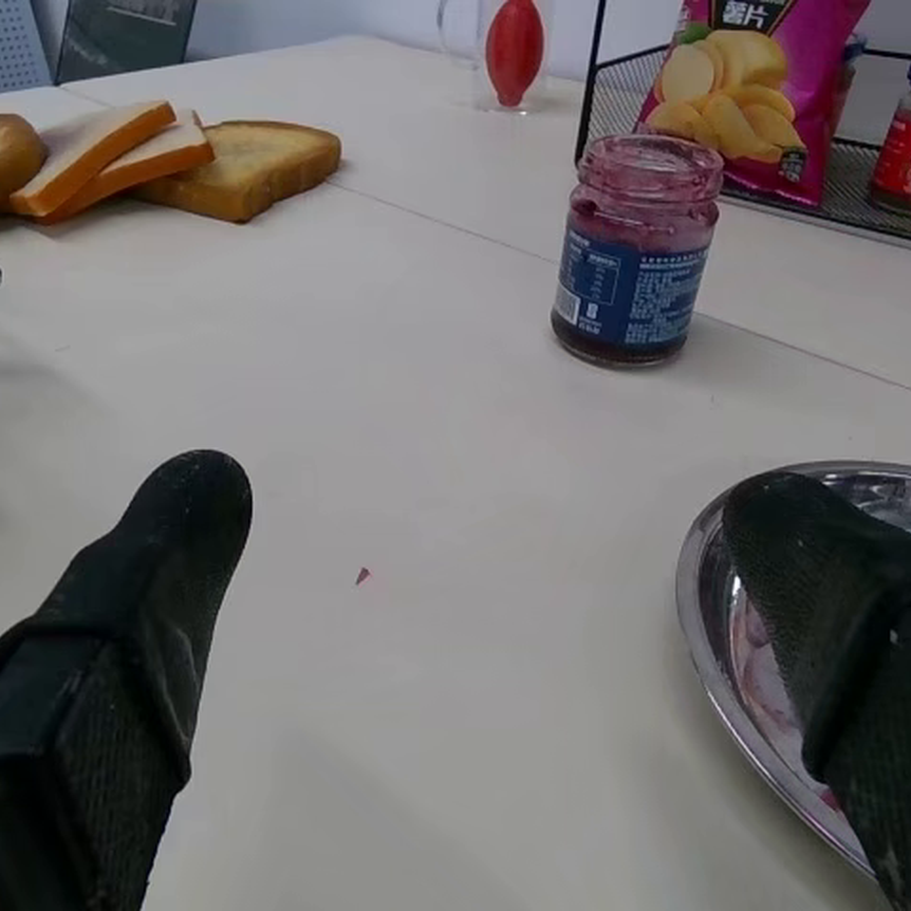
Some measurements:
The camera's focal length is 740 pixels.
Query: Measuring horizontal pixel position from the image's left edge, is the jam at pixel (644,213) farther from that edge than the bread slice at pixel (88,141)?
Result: Yes.
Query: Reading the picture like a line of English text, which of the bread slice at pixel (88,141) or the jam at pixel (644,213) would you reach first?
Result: The bread slice.
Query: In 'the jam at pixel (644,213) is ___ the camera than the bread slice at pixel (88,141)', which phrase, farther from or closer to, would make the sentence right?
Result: Closer to.
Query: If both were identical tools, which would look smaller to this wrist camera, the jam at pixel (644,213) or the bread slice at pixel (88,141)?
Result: The bread slice.
